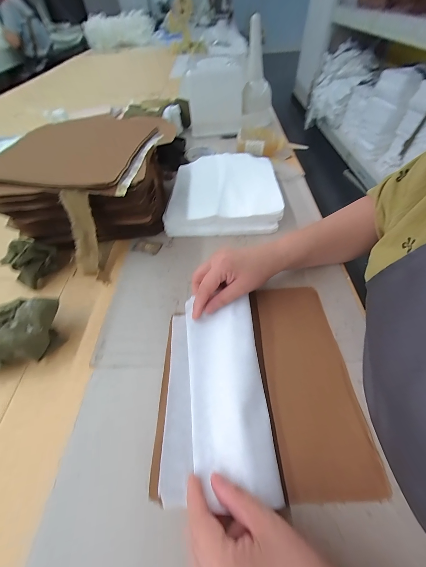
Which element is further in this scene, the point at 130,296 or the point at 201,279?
the point at 130,296

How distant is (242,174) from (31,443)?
562 millimetres

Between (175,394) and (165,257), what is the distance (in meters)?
0.229

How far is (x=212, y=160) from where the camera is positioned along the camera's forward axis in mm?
541

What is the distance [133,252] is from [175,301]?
14.3 centimetres

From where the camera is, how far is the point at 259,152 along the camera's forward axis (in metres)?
0.604

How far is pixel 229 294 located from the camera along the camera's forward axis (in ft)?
1.028

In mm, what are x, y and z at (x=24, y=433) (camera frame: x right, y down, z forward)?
(-207, 165, 258)

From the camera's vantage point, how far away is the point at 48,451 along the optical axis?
0.252m

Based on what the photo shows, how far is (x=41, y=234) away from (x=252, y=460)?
0.449 metres

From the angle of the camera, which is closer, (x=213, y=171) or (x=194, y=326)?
(x=194, y=326)

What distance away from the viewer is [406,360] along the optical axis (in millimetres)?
199

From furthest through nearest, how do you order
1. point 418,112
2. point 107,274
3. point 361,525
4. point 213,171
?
point 418,112 → point 213,171 → point 107,274 → point 361,525

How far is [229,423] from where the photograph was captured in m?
0.240

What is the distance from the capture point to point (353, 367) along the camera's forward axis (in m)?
0.282

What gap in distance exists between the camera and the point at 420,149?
1227mm

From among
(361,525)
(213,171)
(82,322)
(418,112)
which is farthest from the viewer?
(418,112)

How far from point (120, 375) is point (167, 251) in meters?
0.223

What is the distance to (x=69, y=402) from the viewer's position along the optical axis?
28.1cm

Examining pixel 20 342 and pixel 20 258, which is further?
pixel 20 258

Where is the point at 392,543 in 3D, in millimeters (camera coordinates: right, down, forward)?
(148, 215, 194)

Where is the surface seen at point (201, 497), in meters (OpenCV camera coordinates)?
(-0.010, 0.183, 0.201)

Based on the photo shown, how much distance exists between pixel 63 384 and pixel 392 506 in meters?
0.363
